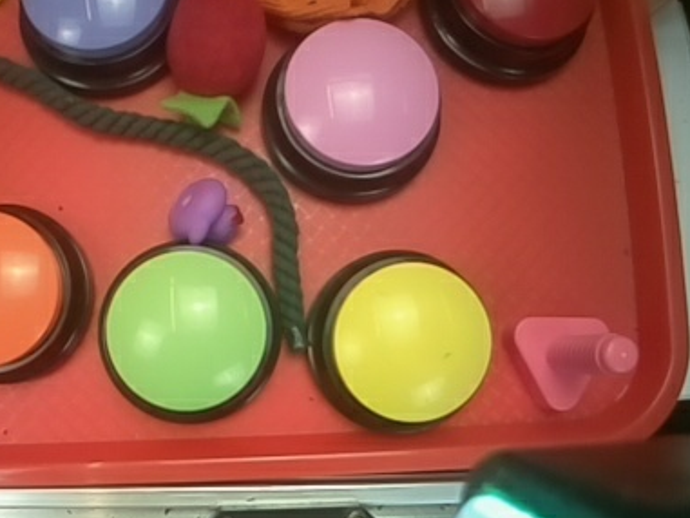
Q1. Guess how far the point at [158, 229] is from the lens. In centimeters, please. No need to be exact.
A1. 29 cm.

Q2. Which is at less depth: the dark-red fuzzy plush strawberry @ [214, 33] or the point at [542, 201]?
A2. The dark-red fuzzy plush strawberry @ [214, 33].

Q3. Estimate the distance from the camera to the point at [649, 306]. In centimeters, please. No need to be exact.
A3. 32 cm.

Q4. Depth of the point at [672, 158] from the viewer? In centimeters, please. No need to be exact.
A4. 33 cm.

